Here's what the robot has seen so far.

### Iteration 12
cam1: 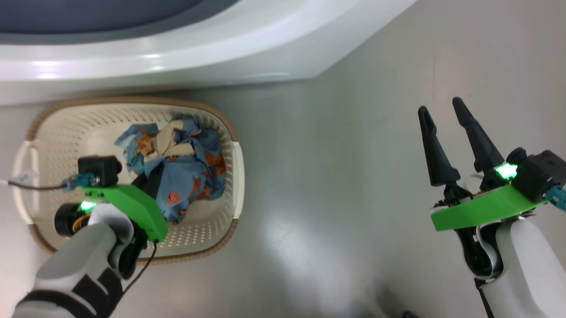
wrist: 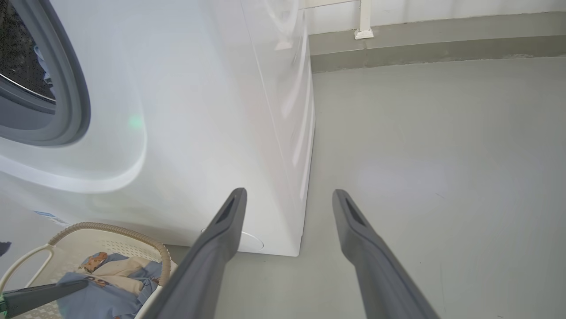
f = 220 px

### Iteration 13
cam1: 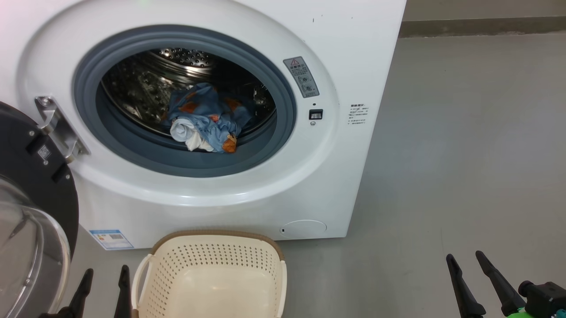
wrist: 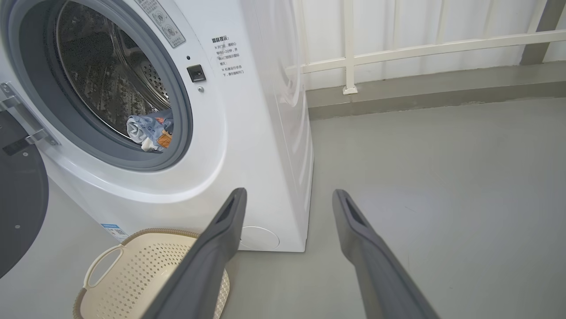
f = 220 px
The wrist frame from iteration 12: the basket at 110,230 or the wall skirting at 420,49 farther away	The wall skirting
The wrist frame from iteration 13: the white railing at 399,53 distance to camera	974 mm
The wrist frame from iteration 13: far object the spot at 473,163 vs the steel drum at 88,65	The spot at 473,163
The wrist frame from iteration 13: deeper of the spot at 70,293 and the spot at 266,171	The spot at 70,293
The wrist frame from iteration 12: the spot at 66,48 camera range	162 mm
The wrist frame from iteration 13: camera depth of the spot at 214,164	396 mm
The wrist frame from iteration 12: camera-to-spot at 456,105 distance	597 mm
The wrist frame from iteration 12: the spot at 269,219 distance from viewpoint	271 mm
